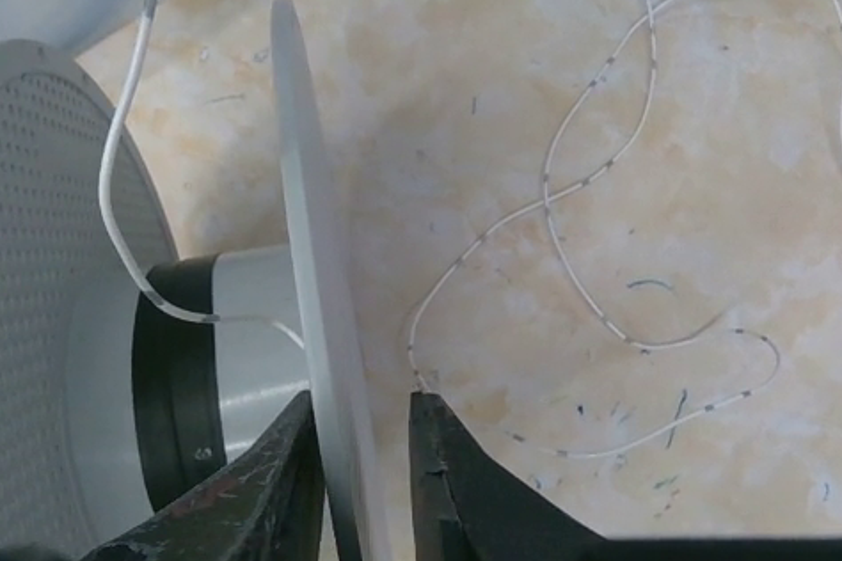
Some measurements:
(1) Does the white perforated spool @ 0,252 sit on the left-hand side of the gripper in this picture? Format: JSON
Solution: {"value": true}
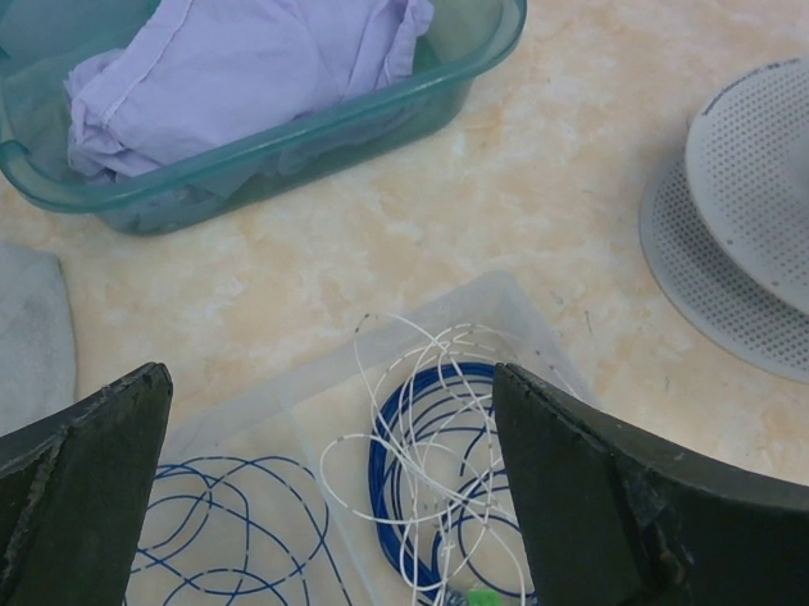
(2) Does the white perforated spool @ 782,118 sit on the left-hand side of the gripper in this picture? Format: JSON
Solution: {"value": false}
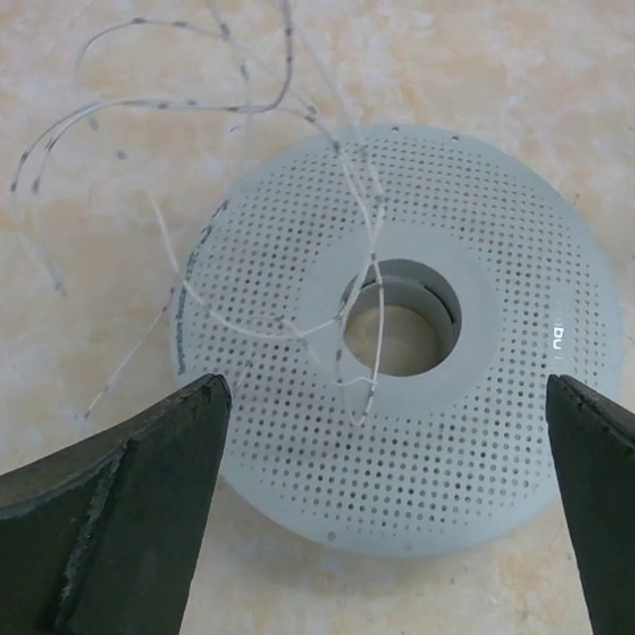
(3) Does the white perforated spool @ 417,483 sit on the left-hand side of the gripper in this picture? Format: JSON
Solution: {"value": false}
